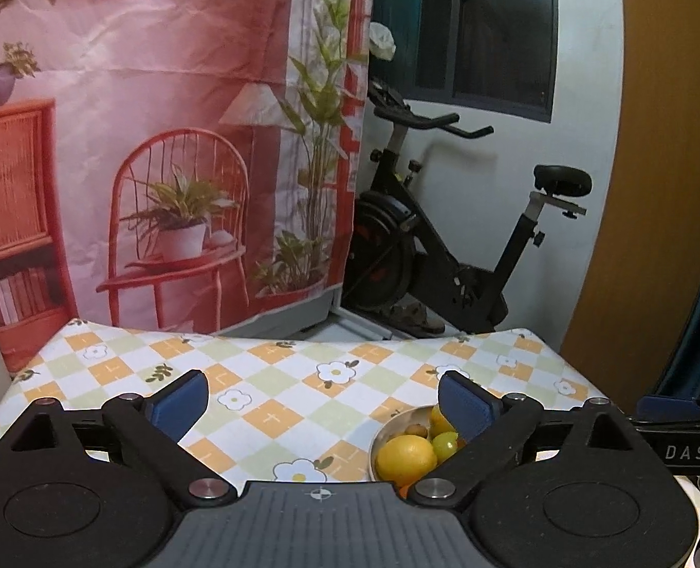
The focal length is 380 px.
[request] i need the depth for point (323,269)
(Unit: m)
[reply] Around 1.413 meters.
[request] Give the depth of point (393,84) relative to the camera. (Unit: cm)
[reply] Roughly 174.0 centimeters from the viewpoint.
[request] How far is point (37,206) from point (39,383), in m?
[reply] Roughly 0.392 meters.
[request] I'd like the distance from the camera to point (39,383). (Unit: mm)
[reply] 392 millimeters, roughly.
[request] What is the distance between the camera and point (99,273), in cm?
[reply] 74.0 centimeters, roughly.
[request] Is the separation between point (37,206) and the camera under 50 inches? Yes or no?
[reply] Yes.
